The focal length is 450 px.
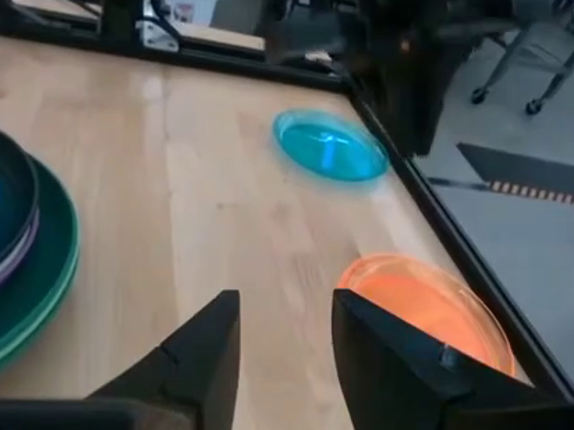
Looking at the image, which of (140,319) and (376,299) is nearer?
(140,319)

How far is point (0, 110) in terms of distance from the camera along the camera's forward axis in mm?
440

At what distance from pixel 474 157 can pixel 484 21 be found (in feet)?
8.91

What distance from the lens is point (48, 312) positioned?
250 millimetres

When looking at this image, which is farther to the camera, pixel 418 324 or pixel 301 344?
pixel 418 324

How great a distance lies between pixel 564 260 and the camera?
230.2 centimetres

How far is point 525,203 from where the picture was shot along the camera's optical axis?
2623 mm

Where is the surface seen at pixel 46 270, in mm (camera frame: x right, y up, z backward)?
(-152, -35, -269)

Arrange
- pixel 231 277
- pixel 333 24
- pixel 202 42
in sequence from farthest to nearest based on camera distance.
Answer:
pixel 202 42, pixel 231 277, pixel 333 24

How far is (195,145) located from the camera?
0.51 meters

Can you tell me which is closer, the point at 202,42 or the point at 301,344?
the point at 301,344

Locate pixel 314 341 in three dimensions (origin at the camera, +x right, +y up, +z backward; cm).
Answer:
(2.1, -10.0, -35.8)

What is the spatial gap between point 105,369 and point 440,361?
0.27 metres

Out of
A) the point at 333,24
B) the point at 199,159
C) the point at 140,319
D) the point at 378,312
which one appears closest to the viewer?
the point at 378,312

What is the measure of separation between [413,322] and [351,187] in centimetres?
18.8

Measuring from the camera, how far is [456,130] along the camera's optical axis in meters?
3.02

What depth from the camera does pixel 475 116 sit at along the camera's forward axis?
130.79 inches

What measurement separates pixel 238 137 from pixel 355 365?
480 millimetres

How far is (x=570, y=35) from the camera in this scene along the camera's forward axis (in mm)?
4816

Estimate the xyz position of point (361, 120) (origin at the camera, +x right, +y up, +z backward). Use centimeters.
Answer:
(10.6, 13.8, -67.9)

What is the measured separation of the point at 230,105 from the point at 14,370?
42.8 centimetres

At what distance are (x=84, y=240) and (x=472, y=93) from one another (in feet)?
12.28

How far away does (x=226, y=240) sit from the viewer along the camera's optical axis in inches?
16.17
